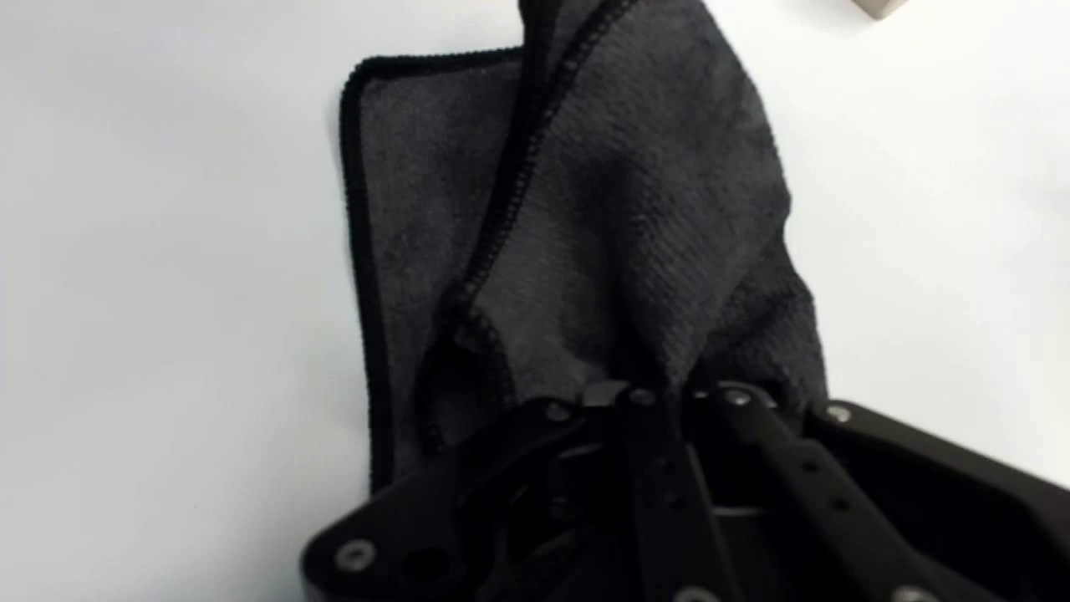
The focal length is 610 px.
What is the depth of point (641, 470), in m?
0.097
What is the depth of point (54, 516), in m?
0.159
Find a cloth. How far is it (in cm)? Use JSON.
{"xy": [566, 191], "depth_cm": 14.2}
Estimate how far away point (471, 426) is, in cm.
15.8
